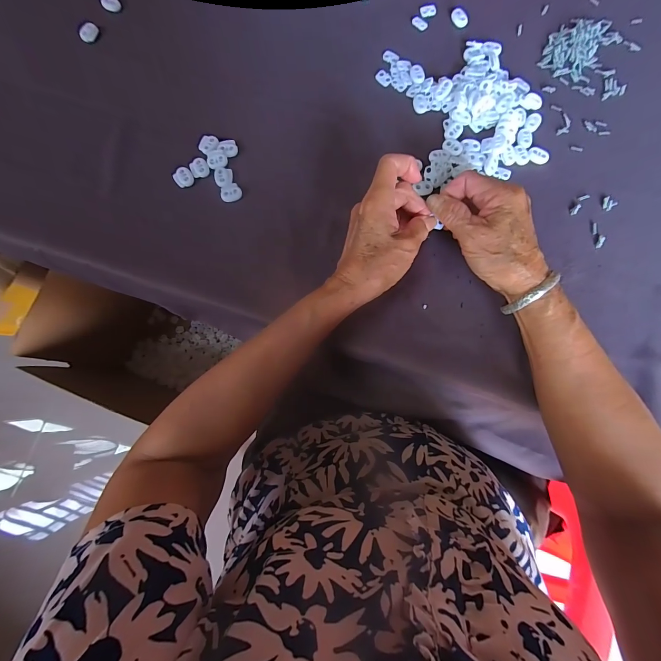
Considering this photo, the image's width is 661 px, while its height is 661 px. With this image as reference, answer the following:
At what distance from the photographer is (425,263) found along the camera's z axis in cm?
33.3

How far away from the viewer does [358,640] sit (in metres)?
0.15

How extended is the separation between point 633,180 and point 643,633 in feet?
1.35

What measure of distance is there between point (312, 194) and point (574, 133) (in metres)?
0.30

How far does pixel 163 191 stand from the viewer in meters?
0.35

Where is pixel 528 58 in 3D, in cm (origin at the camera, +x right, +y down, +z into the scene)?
(23.4, -32.1, 37.5)

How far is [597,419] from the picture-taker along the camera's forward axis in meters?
0.26

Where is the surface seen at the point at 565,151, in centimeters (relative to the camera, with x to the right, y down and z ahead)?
(26.4, -20.1, 35.6)

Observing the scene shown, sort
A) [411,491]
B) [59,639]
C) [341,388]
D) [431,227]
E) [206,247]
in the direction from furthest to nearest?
1. [341,388]
2. [206,247]
3. [431,227]
4. [411,491]
5. [59,639]

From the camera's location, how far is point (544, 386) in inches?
11.31

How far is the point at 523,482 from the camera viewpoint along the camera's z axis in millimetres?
375

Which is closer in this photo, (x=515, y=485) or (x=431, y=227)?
(x=431, y=227)

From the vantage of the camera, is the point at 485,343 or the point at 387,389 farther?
the point at 387,389

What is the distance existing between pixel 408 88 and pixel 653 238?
315 mm

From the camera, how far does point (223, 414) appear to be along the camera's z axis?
0.880 feet

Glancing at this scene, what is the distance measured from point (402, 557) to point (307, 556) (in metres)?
0.06

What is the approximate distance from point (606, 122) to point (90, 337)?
959mm

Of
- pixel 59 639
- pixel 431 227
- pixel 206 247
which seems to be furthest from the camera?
pixel 206 247

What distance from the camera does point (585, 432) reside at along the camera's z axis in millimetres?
266

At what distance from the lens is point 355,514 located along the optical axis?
0.24 metres

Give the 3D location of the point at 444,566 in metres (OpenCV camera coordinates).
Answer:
(0.072, 0.149, 0.200)

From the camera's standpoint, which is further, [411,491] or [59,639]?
[411,491]

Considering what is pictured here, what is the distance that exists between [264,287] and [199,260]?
8.0cm
